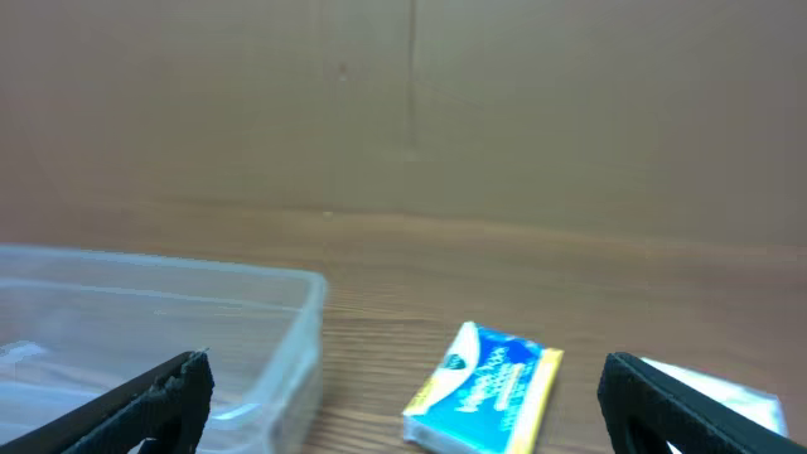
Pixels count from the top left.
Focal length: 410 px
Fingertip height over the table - 18.8 cm.
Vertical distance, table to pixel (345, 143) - 10.9 cm.
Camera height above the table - 25.9 cm.
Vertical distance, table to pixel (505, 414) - 3.1 cm.
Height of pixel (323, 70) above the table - 21.3 cm.
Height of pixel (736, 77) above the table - 21.2 cm.
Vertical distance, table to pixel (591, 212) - 2.2 cm.
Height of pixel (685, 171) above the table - 9.0 cm.
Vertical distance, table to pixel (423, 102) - 17.2 cm.
